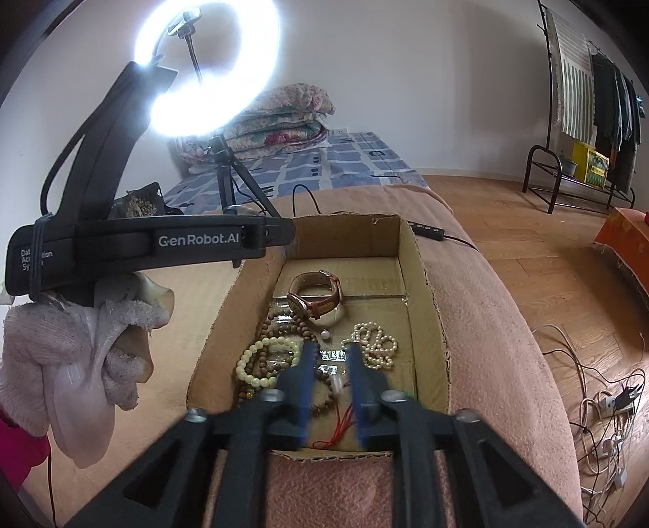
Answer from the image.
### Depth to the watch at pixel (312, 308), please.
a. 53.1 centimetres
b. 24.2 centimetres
b. 24.2 centimetres

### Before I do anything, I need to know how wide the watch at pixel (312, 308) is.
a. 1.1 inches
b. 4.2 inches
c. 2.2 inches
c. 2.2 inches

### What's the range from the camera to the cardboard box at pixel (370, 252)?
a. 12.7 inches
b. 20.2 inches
a. 12.7 inches

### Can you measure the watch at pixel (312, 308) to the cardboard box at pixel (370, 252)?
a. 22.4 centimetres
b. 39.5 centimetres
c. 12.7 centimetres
c. 12.7 centimetres

